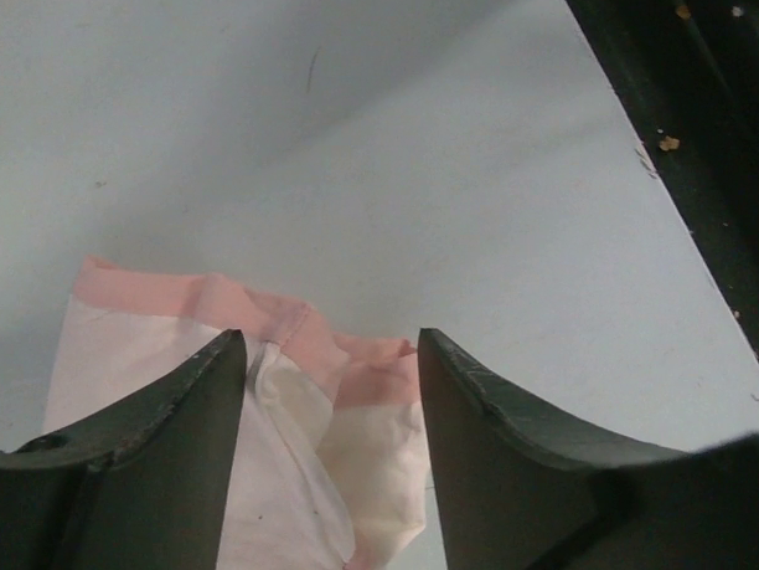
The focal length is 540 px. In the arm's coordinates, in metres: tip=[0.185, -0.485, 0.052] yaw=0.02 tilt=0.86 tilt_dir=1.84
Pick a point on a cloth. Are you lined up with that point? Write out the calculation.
Cloth: at (325, 511)
Where the gripper would land if lowered vertically: (359, 325)
Offset right in the picture: about -0.005 m
Offset up in the picture: about -0.054 m
Picture right, in the arm's axes = (cos(yaw), sin(yaw)) = (cos(0.02), sin(0.02)) = (1.000, 0.020)
Picture up, in the arm's axes = (-sin(yaw), cos(yaw)) = (-0.020, 1.000)
Move = offset right * picture right + offset up * picture up = -0.005 * (1.000, 0.020) + (-0.054) * (-0.020, 1.000) = (-0.004, -0.054) m
Target = tip + move = (0.185, -0.485) + (-0.004, -0.054) = (0.181, -0.539) m
Distance to move = sqrt((-0.004)^2 + (-0.054)^2) = 0.054 m
Lined up (within 0.02 m)? 0.054 >= 0.02, so no
